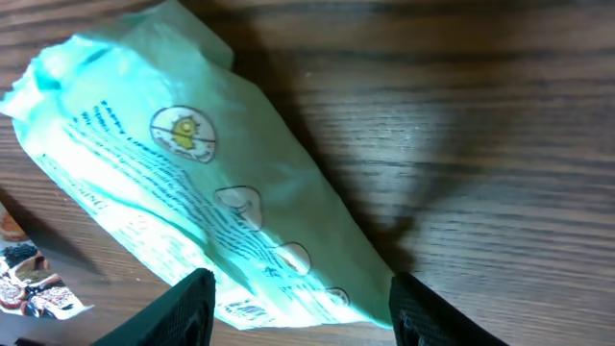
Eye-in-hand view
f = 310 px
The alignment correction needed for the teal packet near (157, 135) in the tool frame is 3 cm left and 5 cm up.
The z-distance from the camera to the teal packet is 7 cm.
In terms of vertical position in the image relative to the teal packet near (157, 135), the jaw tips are further down.
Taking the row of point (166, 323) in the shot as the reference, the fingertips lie above it.
